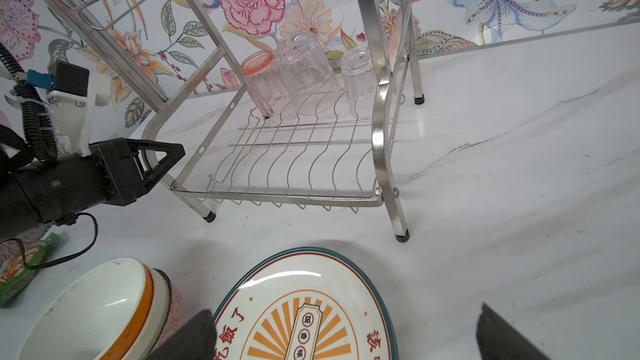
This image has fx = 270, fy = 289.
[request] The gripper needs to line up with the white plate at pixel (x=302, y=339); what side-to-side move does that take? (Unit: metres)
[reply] 0.039m to the left
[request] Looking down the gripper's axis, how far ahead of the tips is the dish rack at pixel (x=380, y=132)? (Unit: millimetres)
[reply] around 146mm
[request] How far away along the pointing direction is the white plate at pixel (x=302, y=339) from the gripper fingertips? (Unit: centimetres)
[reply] around 10.7cm
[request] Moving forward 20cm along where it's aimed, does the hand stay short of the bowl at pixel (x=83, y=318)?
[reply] no
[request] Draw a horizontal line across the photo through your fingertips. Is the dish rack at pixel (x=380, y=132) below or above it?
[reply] above
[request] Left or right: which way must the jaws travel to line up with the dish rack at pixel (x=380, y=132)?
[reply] right
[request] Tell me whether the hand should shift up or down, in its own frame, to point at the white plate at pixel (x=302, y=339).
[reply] down
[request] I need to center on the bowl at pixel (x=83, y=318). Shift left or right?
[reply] left
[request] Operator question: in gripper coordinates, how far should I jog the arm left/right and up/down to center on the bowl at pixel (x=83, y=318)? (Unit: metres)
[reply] 0.280m to the left, 0.178m down
